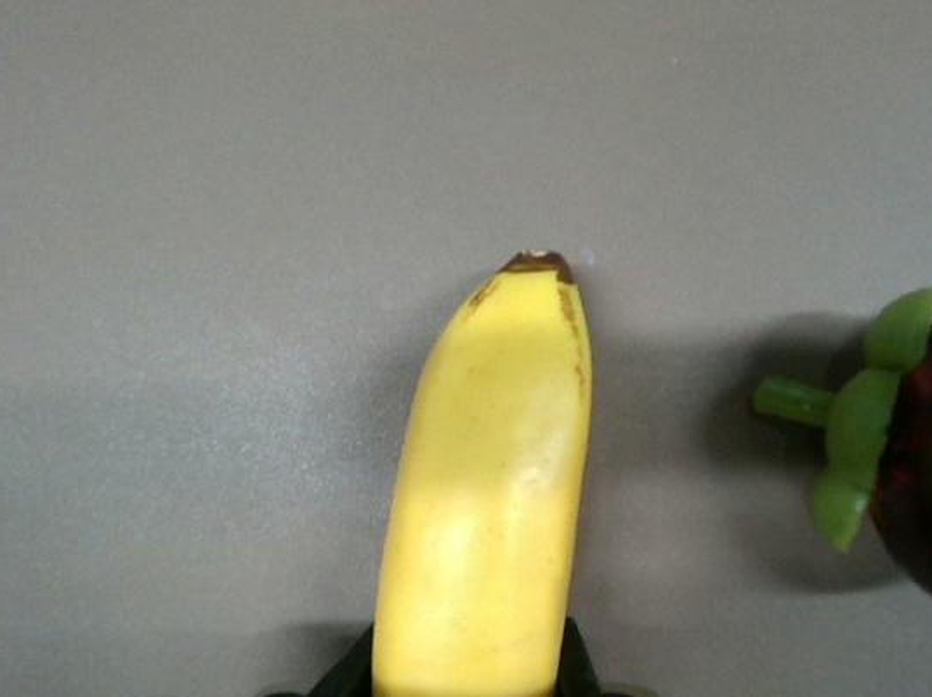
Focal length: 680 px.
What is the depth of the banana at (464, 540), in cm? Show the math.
Actual span ≈ 3.5 cm
Endpoints: (388, 532), (571, 553)
Span in the image = √((571 − 388)² + (553 − 532)²) = 184 px
Distance from the camera = focal length × actual span ÷ span in the image = 680 × 3.5 ÷ 184 = 12.9 cm
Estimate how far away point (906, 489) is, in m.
0.12
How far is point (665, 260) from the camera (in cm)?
15.5
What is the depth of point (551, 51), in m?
0.16
